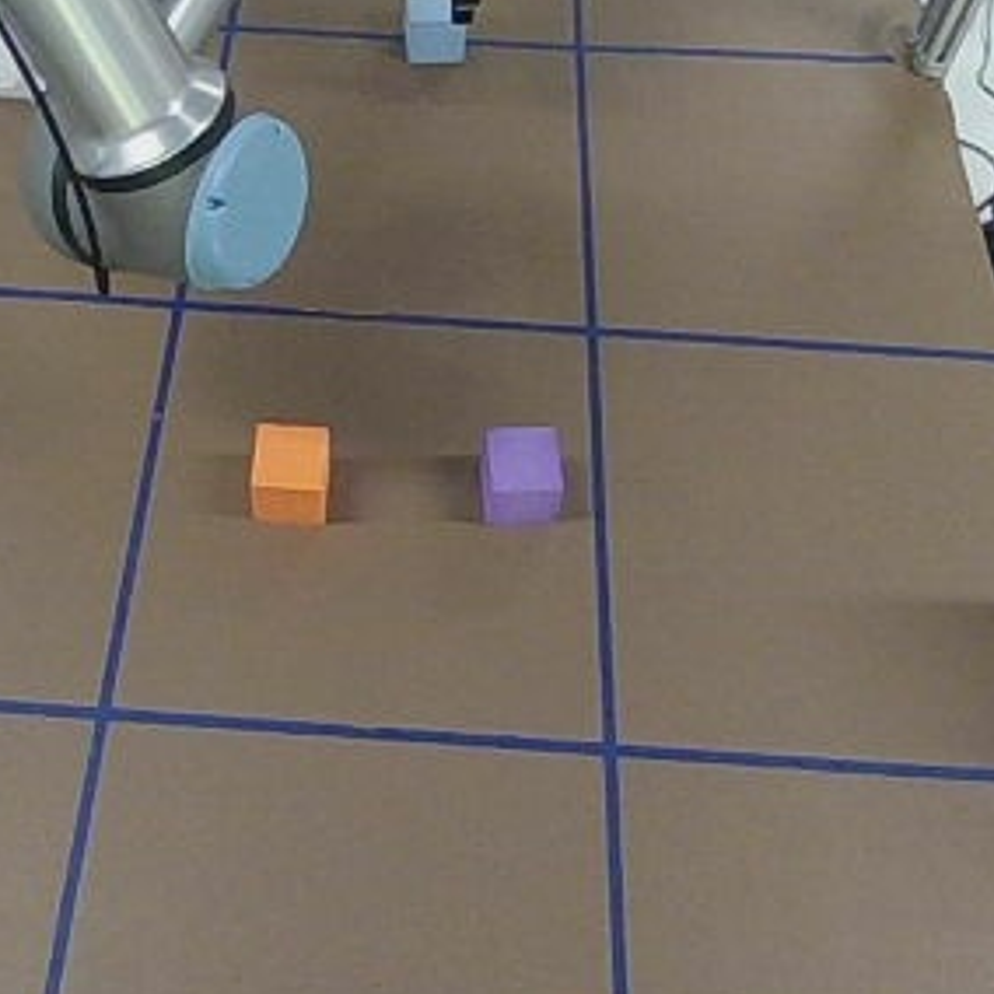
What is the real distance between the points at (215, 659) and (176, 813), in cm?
12.3
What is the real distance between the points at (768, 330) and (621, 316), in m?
0.139
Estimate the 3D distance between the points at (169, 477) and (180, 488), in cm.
1.5
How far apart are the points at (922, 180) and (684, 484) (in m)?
0.471
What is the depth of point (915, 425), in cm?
117.6
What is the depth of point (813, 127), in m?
1.390
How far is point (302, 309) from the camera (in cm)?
124.8
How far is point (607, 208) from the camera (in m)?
1.325
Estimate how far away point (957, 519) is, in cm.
111.7
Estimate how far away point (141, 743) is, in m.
1.007
